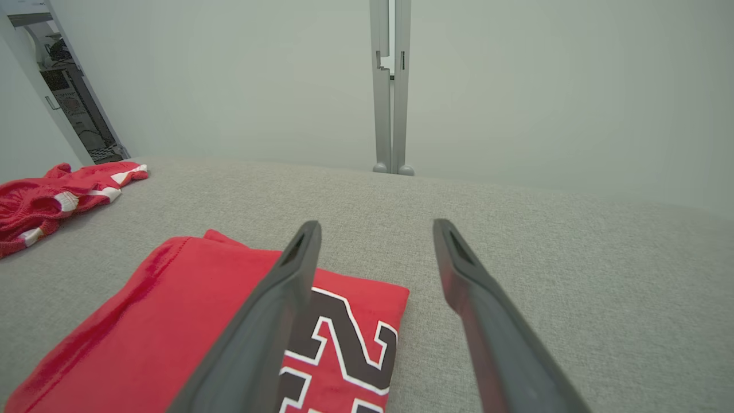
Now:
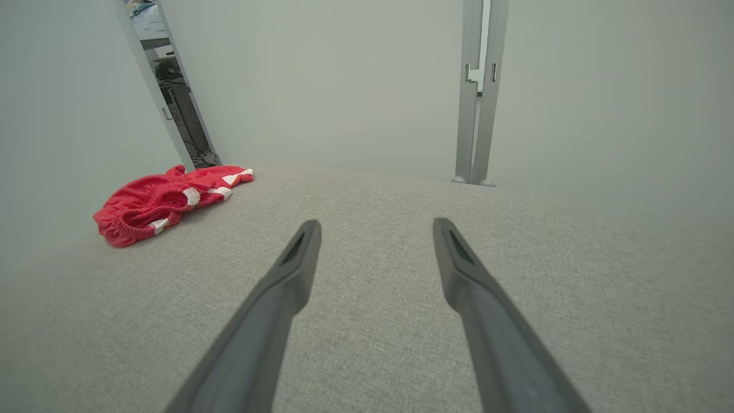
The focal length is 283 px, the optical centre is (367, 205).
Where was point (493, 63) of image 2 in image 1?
[402, 51]
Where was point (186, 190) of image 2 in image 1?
[58, 195]
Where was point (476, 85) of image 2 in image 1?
[388, 72]
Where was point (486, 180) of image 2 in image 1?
[405, 165]
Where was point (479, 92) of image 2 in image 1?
[392, 76]
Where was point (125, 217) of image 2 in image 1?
out of view
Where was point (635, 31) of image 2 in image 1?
[522, 23]
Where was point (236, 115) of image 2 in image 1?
[141, 100]
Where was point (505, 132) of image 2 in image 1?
[417, 119]
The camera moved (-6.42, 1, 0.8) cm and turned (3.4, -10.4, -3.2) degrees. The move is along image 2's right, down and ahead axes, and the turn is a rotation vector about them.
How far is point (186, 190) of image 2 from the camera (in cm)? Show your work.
In image 1: (58, 195)
Lens distortion: too large to triangulate
Depth by eye ≈ 38.4 cm
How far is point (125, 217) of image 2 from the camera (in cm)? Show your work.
In image 1: out of view, so can't triangulate
Depth by eye ≈ 36.2 cm
